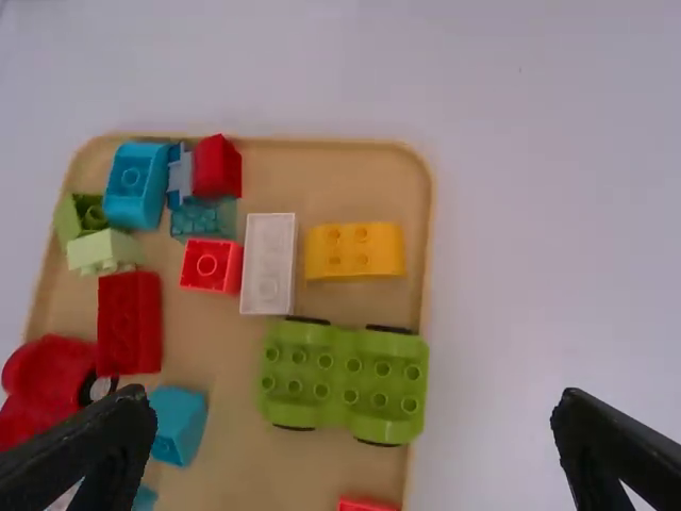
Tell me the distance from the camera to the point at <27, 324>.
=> 28.7 cm
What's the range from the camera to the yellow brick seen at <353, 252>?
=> 24.4 cm
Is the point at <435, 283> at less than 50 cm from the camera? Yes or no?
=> Yes
